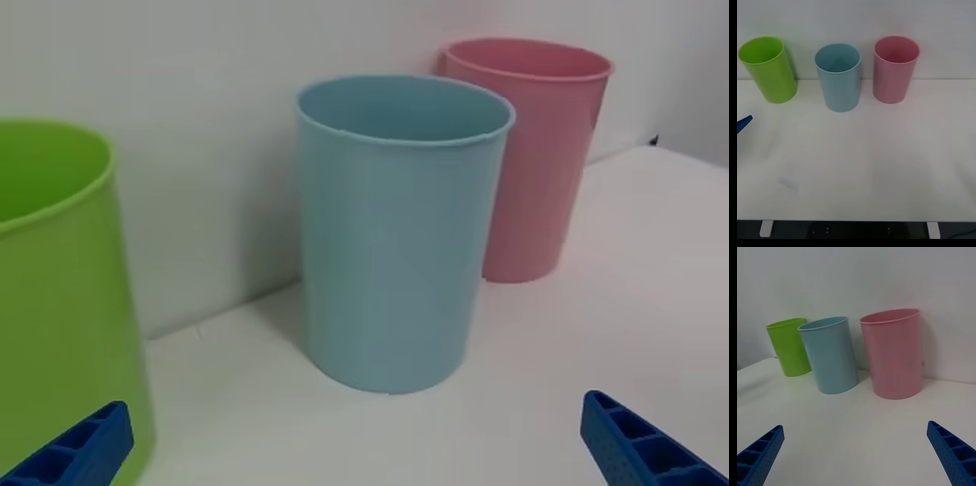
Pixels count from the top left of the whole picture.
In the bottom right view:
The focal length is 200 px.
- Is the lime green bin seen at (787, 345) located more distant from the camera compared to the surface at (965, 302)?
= yep
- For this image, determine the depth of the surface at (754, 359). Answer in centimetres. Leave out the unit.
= 128.8
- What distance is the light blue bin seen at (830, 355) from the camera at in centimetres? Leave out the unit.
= 56.5
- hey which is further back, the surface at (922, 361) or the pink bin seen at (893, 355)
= surface at (922, 361)
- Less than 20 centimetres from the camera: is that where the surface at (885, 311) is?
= nope
